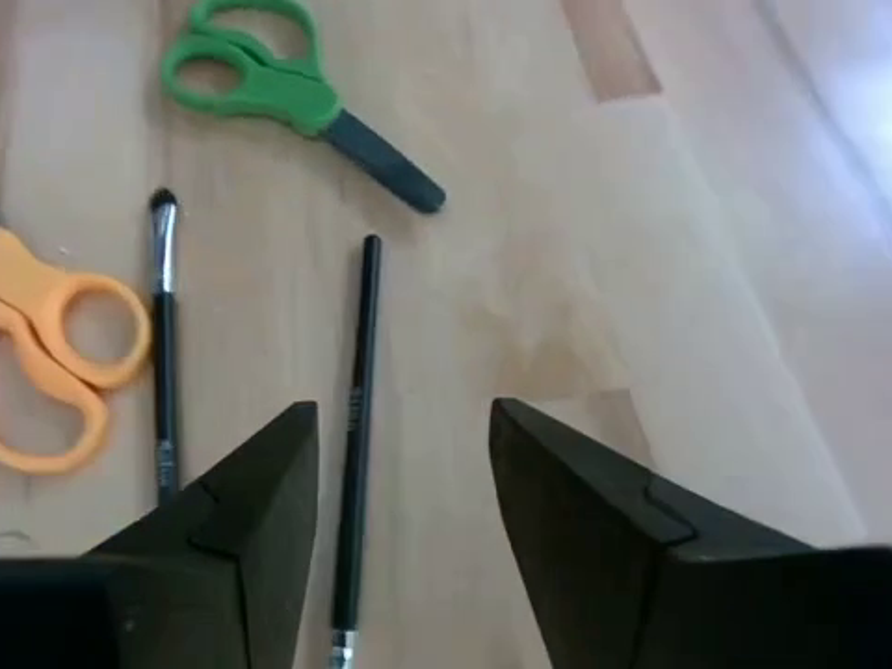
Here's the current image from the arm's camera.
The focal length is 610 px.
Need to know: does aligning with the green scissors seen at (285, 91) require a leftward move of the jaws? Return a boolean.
True
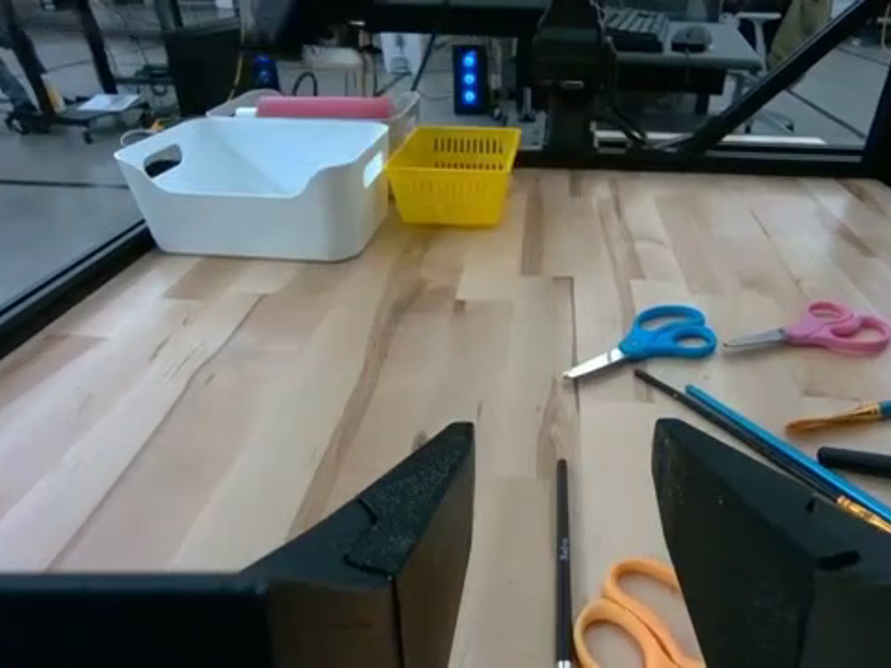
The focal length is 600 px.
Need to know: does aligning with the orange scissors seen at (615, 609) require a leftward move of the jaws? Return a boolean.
False
